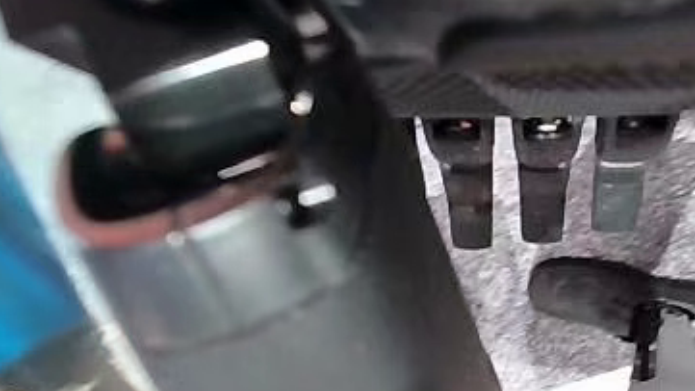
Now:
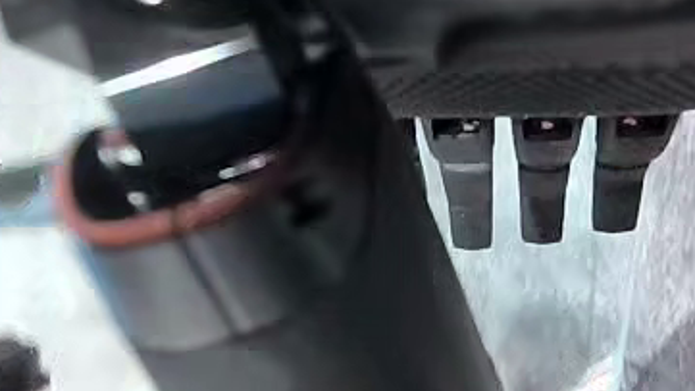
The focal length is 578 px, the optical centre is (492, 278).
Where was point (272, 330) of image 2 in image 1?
on the gripper
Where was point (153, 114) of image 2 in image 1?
on the gripper
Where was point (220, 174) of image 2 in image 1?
on the gripper
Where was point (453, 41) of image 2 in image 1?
on the gripper
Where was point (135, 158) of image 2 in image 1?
on the gripper
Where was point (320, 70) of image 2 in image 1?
on the gripper
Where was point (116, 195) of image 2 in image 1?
on the gripper
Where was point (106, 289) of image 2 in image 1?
on the gripper
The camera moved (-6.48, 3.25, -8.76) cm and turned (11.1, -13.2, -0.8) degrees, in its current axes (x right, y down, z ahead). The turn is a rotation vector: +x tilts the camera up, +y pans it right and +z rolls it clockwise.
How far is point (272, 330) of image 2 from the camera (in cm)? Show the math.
In image 1: it moves with the camera, so can't triangulate
Estimated depth ≈ 6.0 cm
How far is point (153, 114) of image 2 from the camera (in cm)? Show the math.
In image 1: it moves with the camera, so can't triangulate
Estimated depth ≈ 5.4 cm
